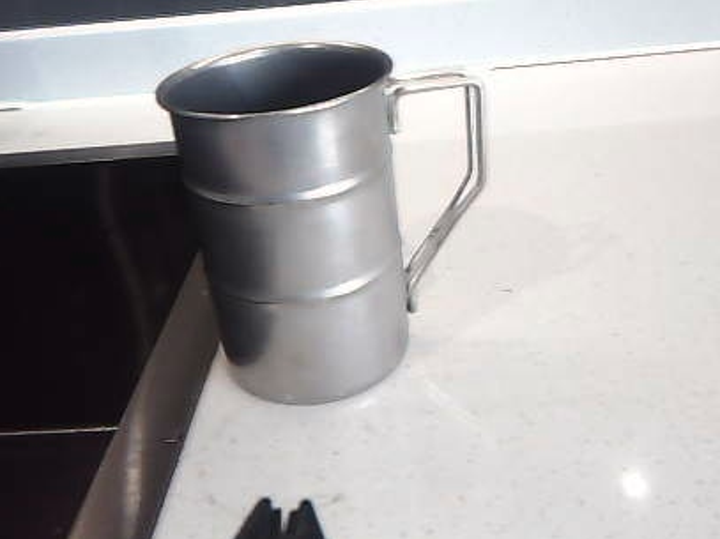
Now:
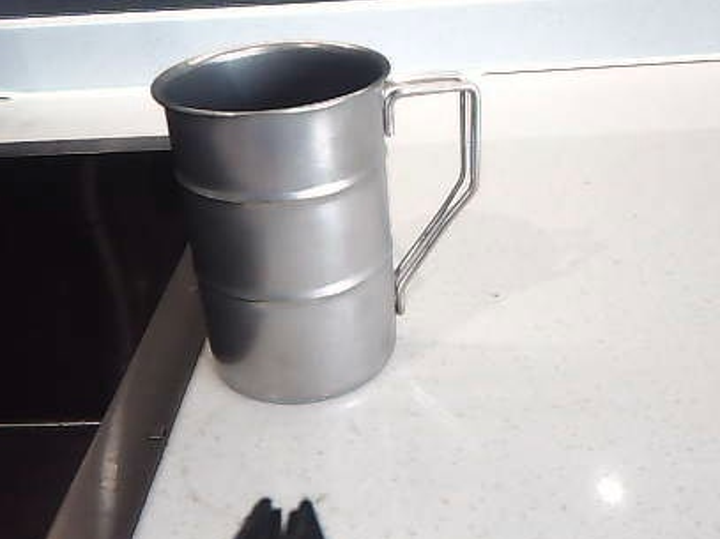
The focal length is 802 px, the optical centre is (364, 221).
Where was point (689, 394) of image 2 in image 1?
[705, 386]
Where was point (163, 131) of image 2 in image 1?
[171, 136]
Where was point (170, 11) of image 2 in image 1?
[177, 17]
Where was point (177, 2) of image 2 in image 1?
[184, 8]
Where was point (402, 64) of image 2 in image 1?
[406, 61]
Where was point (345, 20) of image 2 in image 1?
[349, 19]
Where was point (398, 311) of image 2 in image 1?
[410, 310]
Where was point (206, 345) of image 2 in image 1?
[219, 348]
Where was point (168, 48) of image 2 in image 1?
[175, 54]
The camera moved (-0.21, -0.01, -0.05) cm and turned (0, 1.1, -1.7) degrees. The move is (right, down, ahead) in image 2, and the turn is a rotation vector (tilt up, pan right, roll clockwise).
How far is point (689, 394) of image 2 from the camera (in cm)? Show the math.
In image 1: (705, 386)
Lens distortion: small
Without the rotation = (705, 386) rotated by (0, -1.1, 1.7) degrees = (682, 394)
Shift in x = 682 − 689 = -7 px, too small to triangulate
Estimated depth ≈ 26.6 cm
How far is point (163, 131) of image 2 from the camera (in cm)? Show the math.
In image 1: (171, 136)
Lens distortion: small
Without the rotation = (171, 136) rotated by (0, -1.1, 1.7) degrees = (157, 130)
Shift in x = 157 − 163 = -6 px, too small to triangulate
Estimated depth ≈ 51.6 cm
